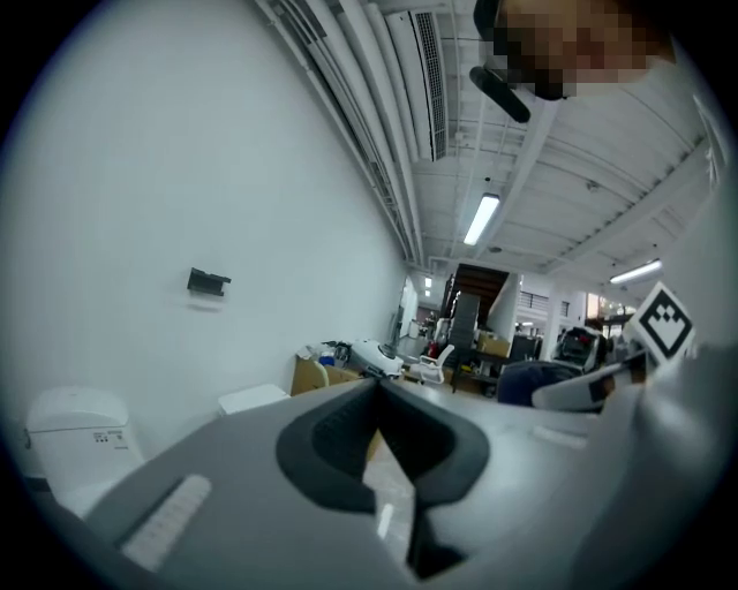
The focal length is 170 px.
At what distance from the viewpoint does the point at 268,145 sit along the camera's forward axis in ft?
2.33

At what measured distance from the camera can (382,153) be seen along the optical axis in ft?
4.41

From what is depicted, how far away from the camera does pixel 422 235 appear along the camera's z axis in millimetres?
3419

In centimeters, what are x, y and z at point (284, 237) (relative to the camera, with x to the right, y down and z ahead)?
(-56.9, -36.3, 102.1)

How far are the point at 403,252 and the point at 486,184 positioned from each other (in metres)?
2.29

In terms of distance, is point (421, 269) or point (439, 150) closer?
point (439, 150)

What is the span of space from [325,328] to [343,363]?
486 millimetres

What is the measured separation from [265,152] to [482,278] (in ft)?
14.74

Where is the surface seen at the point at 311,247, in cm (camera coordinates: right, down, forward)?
(-46.6, -36.3, 127.2)

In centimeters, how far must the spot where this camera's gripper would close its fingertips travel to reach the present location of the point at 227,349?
107.4

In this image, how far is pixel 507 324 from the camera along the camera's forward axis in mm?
3197

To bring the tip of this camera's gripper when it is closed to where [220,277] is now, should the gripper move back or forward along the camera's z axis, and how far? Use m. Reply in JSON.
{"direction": "forward", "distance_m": 0.537}

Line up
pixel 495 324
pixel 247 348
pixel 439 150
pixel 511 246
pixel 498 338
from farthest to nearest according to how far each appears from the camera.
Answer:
pixel 495 324, pixel 498 338, pixel 511 246, pixel 439 150, pixel 247 348

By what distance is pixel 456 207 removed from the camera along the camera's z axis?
2282 millimetres

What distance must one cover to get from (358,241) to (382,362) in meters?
1.32

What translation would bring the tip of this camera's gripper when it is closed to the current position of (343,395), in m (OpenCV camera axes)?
(-0.023, 0.000, -0.027)

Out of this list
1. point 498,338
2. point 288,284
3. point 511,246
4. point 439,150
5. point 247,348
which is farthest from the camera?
point 498,338

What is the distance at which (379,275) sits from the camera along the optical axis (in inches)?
109.00

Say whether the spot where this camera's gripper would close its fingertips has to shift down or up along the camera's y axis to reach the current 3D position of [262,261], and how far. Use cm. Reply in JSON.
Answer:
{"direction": "up", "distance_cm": 24.8}

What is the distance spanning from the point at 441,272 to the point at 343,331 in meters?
3.53

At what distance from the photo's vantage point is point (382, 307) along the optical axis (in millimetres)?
3164

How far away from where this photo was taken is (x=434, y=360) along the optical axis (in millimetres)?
2628

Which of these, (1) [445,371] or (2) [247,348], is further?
(1) [445,371]

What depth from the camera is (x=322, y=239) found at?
4.468 ft

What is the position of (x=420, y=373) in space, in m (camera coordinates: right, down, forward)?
(0.667, 1.116, 2.243)

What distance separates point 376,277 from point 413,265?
2.00 m

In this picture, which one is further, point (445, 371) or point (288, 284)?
point (445, 371)
